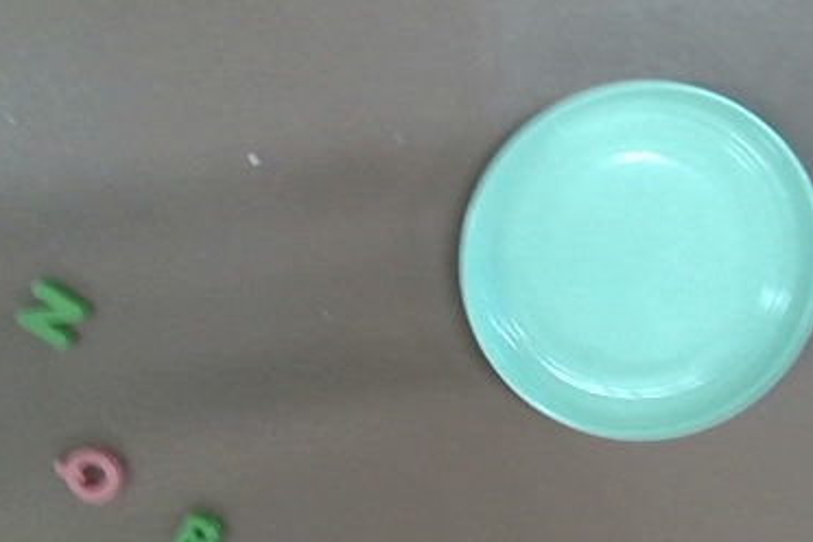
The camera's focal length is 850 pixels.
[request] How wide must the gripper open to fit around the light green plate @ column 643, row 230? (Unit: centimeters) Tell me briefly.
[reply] The light green plate @ column 643, row 230 has a width of 19.8 centimeters.
